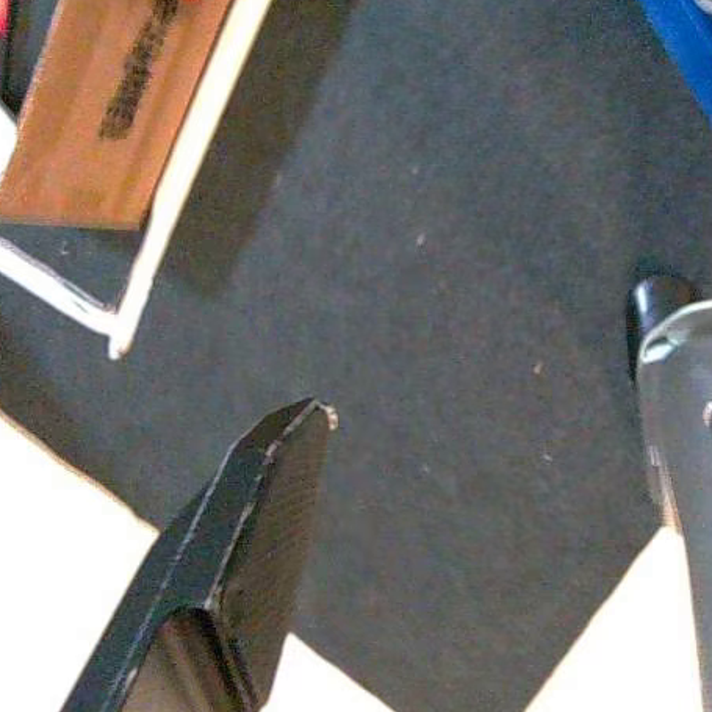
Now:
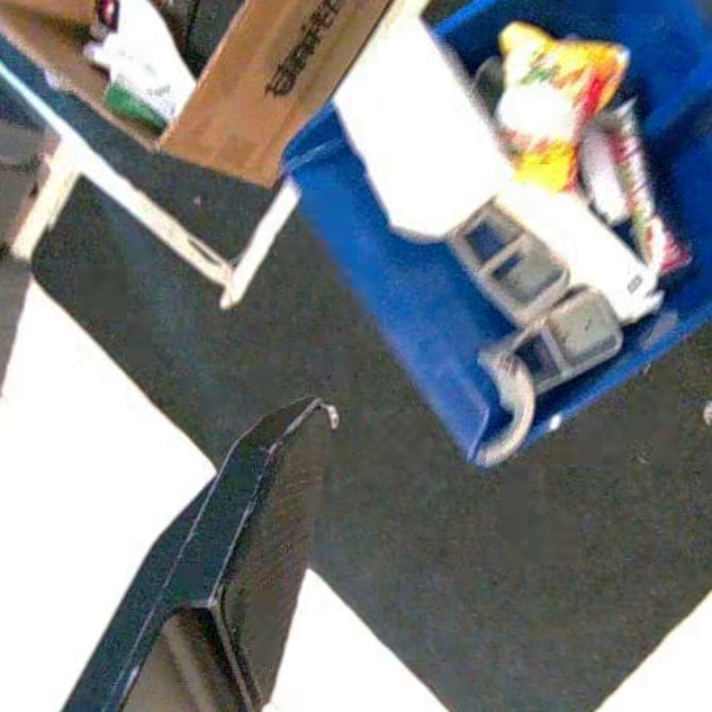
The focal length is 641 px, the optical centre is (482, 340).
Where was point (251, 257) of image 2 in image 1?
[132, 298]
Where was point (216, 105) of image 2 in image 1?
[45, 157]
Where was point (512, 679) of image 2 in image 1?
[456, 681]
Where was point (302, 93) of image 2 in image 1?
[144, 132]
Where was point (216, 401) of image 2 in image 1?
[124, 452]
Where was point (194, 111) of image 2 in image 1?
[21, 167]
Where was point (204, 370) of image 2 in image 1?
[105, 422]
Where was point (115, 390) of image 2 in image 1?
[18, 454]
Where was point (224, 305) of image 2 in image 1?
[113, 356]
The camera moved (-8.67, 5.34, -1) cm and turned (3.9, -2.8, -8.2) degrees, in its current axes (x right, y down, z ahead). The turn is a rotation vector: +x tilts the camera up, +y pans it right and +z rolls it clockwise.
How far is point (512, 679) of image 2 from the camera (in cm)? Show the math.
Same point in image 1: (456, 681)
Lens distortion: small
Without the rotation = (456, 681) rotated by (-3.9, 2.8, 8.2) degrees = (433, 733)
Disparity in x = 433 - 512 = -79 px
Pixels from centre = 433 - 482 = -49 px
Depth = (focal length * move right - pixels from centre * move ahead) / disparity = (641 * (-8.67) - (-49) * (-1)) / (-79) = (-5557.47 - 49) / (-79) = -5606.47 / (-79) = 71.0 cm
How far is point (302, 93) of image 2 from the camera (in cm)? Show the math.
Same point in image 1: (144, 132)
Lens distortion: small
Without the rotation = (144, 132) rotated by (-3.9, 2.8, 8.2) degrees = (218, 142)
Disparity in x = 218 - 302 = -84 px
Pixels from centre = 218 - 482 = -264 px
Depth = (focal length * move right - pixels from centre * move ahead) / disparity = (641 * (-8.67) - (-264) * (-1)) / (-84) = (-5557.47 - 264) / (-84) = -5821.47 / (-84) = 69.3 cm
